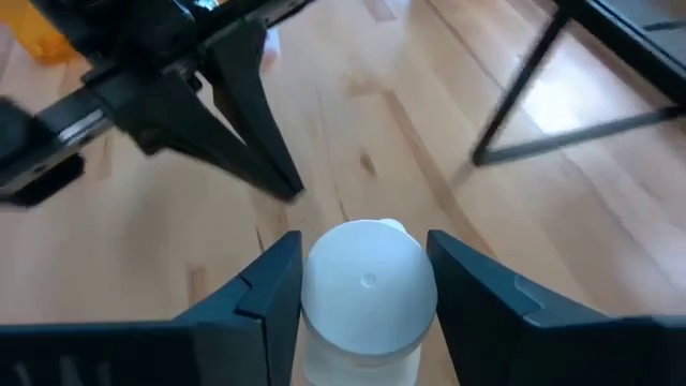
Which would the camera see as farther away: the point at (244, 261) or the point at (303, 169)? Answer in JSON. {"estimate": "point at (303, 169)"}
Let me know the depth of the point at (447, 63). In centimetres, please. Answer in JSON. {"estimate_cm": 32.3}
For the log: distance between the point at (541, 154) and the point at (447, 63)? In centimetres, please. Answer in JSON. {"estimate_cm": 12.1}
